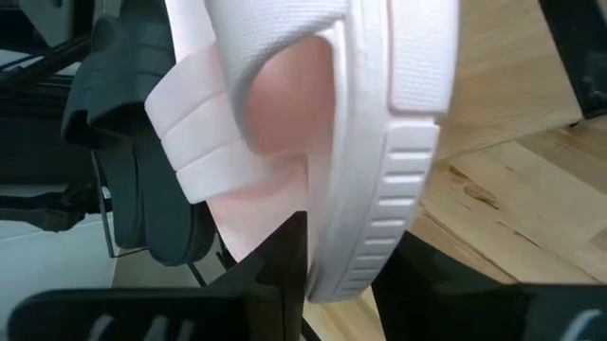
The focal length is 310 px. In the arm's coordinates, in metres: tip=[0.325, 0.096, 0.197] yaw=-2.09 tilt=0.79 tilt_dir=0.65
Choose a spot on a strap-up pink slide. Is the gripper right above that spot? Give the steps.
Strap-up pink slide: pixel (298, 103)
Spot straight below the gripper: (486, 179)
Gap right in the picture ≈ -0.022 m
Gap up in the picture ≈ 0.044 m
Picture right, in the arm's axes = (cos(yaw), sin(yaw)) = (cos(-2.09), sin(-2.09)) = (-0.496, -0.868)
Picture up, in the arm's axes = (-sin(yaw), cos(yaw)) = (0.868, -0.496)
Move = gap right * picture right + gap up * picture up = -0.022 * (-0.496, -0.868) + 0.044 * (0.868, -0.496) = (0.049, -0.003) m
New position = tip + move = (0.325, 0.096) + (0.049, -0.003) = (0.374, 0.093) m
Length of the move = sqrt(0.049^2 + (-0.003)^2) = 0.049 m
Lined up (within 0.02 m)? 0.049 >= 0.02, so no
